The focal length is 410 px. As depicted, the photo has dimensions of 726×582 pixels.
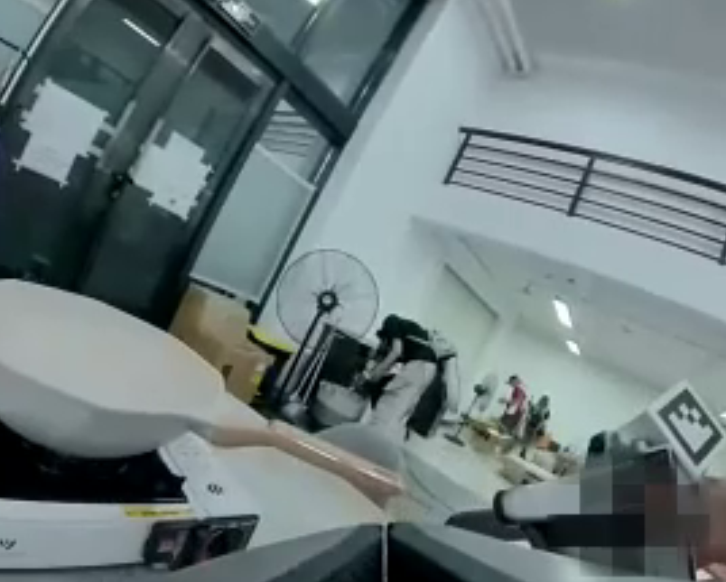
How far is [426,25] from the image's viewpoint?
396.1cm

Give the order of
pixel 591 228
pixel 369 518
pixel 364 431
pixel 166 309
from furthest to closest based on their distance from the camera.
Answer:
1. pixel 591 228
2. pixel 166 309
3. pixel 364 431
4. pixel 369 518

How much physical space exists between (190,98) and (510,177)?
320.6 centimetres

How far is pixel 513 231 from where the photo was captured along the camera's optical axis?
4.002m

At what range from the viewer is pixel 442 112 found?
4439mm

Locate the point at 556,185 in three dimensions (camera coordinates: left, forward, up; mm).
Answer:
(-1985, 3950, 1125)

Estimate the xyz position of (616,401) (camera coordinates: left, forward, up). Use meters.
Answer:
(-3.711, 5.216, -1.573)

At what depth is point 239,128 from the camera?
3.137 meters

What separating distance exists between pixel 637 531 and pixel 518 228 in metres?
4.091

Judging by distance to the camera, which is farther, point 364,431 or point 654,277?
point 654,277

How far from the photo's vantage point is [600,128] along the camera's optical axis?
12.712ft

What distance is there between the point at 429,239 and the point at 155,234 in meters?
3.208

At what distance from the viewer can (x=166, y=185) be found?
2839 mm

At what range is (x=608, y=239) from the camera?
11.401ft

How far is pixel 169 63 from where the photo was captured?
2.548m

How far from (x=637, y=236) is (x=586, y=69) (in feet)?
7.586

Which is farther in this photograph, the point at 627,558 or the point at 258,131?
the point at 258,131

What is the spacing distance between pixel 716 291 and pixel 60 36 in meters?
5.131

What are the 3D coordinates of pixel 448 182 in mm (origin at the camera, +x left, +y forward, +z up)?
(-980, 4649, 1271)

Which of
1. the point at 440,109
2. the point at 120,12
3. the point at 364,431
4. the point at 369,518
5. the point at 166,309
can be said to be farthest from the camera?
the point at 440,109

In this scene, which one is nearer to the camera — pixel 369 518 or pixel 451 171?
pixel 369 518

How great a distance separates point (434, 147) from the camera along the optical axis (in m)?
4.532

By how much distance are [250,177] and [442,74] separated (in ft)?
8.037
